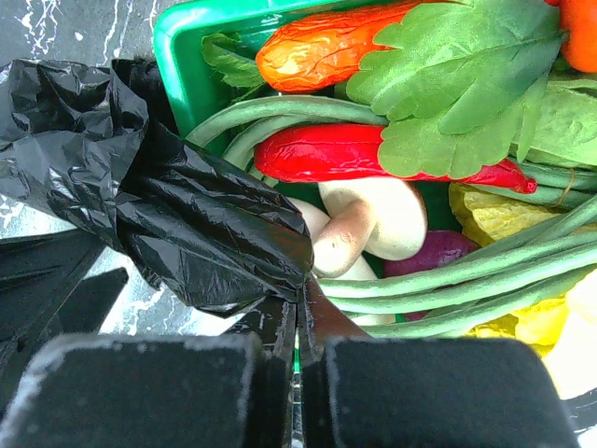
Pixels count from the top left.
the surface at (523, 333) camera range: 20.6 cm
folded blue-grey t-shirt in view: no
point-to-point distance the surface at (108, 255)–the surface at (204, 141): 19.9 cm
